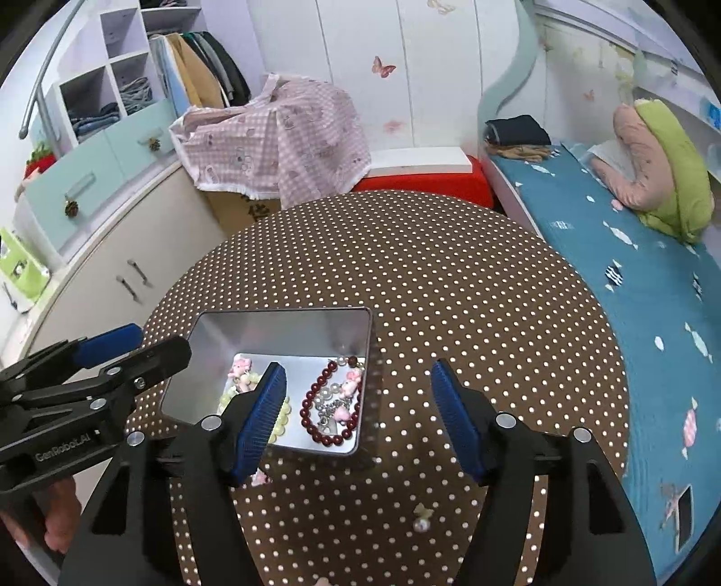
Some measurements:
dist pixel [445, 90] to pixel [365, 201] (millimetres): 1302
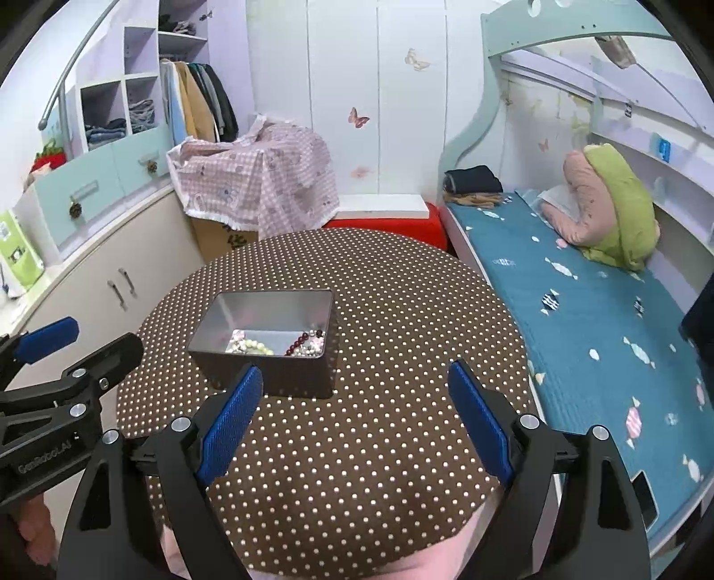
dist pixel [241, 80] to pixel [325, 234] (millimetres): 1472
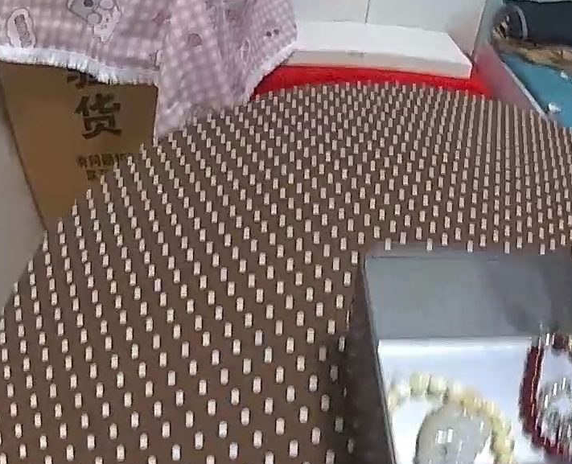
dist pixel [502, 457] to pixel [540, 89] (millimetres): 1274
